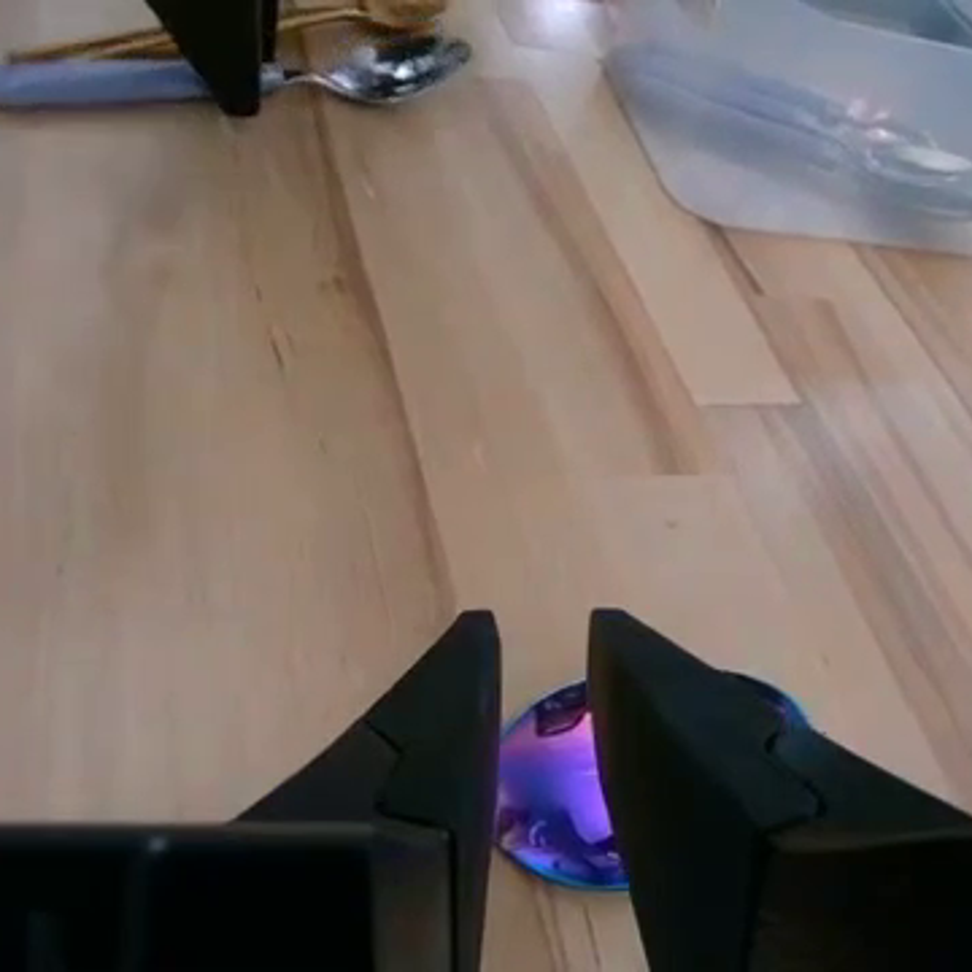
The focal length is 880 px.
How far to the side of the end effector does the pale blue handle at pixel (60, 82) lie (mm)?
138 mm left

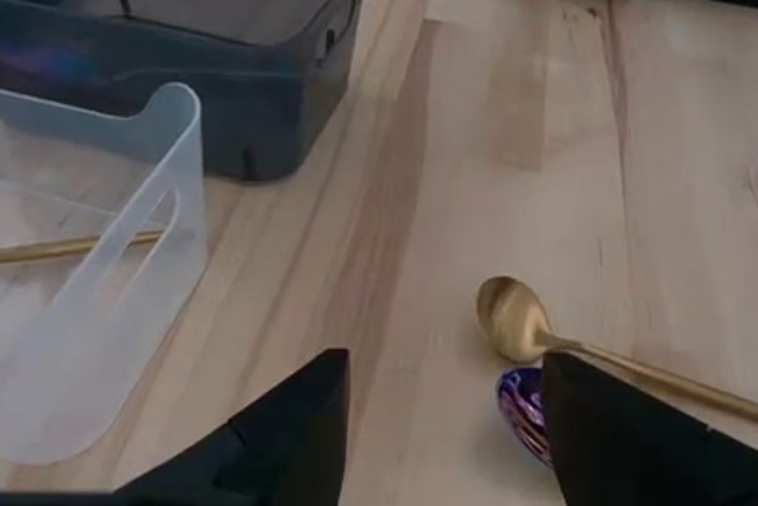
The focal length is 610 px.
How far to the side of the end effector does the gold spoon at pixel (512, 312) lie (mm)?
36 mm right

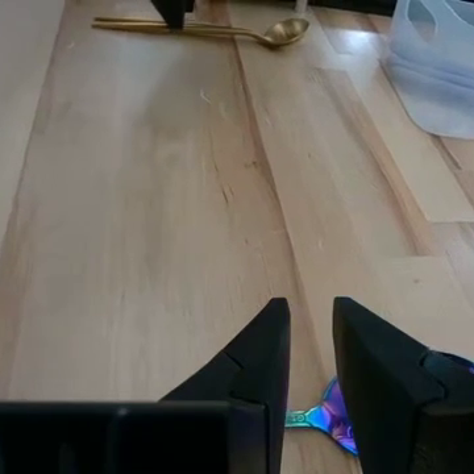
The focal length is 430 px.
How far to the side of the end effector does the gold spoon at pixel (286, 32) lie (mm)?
3 mm left

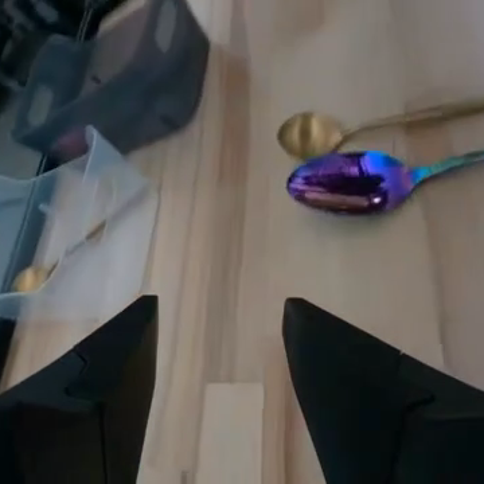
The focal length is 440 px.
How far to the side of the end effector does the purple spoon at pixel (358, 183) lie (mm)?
80 mm right

